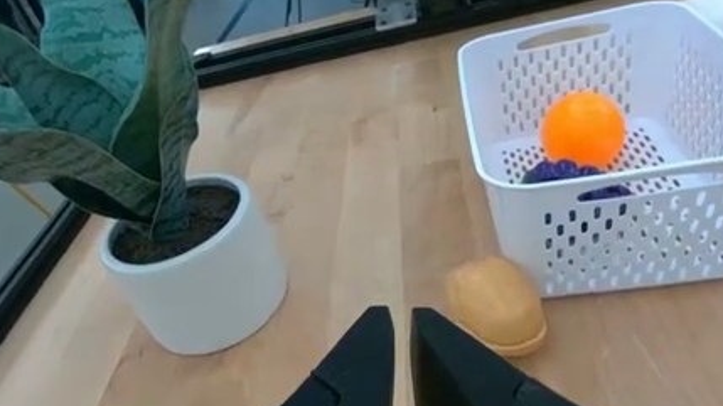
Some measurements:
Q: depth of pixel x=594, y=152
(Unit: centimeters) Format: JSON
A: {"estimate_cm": 36}
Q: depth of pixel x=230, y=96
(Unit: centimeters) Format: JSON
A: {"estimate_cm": 67}
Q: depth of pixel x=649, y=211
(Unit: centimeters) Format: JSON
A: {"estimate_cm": 25}
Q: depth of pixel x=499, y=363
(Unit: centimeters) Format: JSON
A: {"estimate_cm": 8}
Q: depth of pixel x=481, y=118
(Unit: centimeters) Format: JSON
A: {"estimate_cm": 41}
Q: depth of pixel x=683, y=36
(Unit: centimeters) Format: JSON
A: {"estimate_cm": 37}
